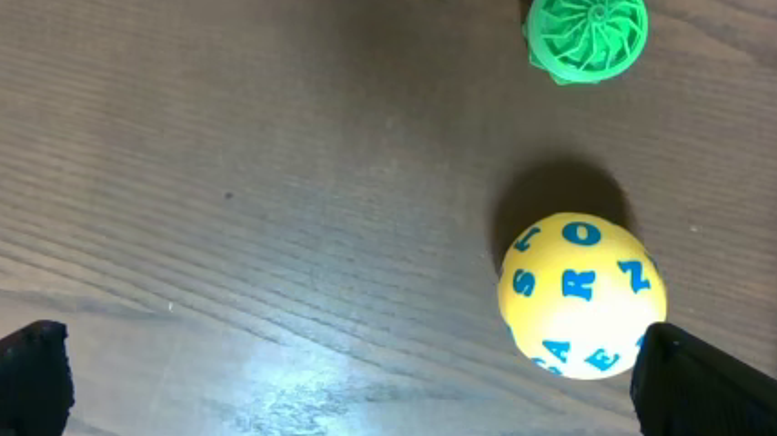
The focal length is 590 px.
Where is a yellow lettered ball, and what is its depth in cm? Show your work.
Location: (583, 289)
Opposite edges: (534, 362), (622, 229)
Span in pixels = √((622 − 534)² + (362 − 229)²) = 159 px
True span ≈ 6.3 cm
Distance from the camera = focal length × true span / span in pixels = 590 × 6.3 / 159 = 23.4 cm
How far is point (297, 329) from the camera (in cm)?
28.8
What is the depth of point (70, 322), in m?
0.30
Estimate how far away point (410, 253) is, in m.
0.29
